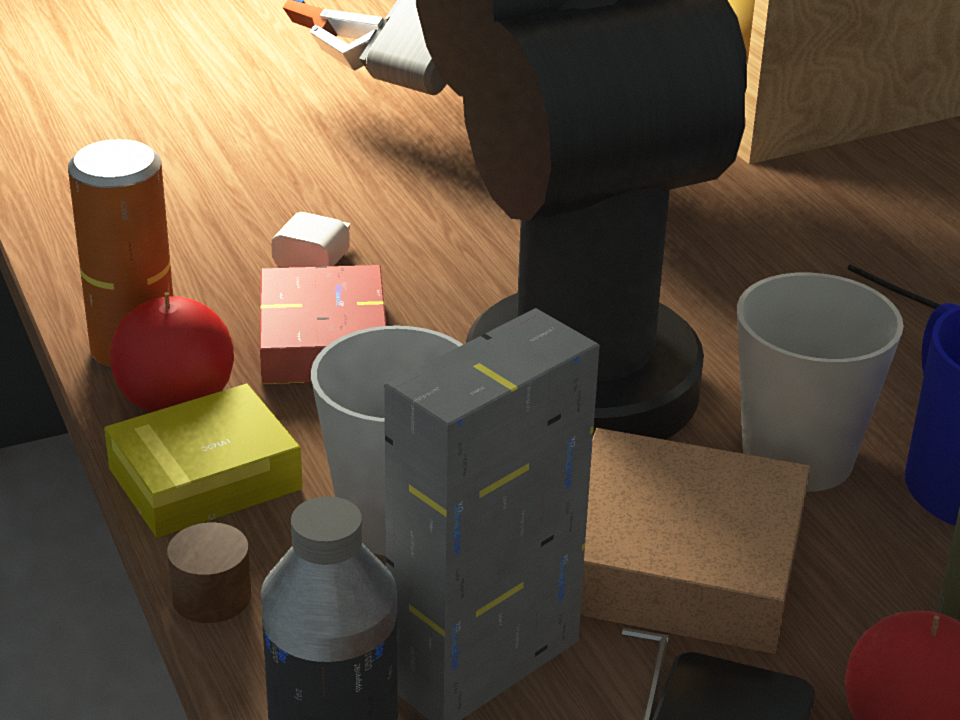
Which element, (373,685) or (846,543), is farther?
(846,543)

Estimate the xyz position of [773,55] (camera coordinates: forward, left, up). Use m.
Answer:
(1.277, -0.210, 0.218)

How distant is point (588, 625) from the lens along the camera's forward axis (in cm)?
90.6

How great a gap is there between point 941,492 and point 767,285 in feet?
0.486

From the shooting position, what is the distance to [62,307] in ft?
3.741

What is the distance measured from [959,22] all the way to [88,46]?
0.694 meters

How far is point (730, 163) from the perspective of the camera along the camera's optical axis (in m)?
0.969

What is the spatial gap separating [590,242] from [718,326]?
0.642ft

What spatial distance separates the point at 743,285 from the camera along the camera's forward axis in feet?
3.873

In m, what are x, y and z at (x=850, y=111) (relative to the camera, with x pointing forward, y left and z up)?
(1.340, -0.278, 0.187)

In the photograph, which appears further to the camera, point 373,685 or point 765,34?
point 765,34

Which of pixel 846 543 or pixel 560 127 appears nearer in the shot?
pixel 560 127

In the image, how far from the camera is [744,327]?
960 millimetres

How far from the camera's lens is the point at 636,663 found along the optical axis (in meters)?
0.884

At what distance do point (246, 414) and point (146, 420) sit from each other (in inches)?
2.17

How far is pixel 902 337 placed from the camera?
3.717ft

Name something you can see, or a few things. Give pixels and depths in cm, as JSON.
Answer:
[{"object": "mug", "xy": [938, 419], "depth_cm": 95.9}, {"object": "box", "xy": [488, 510], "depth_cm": 78.9}]

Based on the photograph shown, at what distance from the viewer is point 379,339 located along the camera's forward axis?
0.952 m
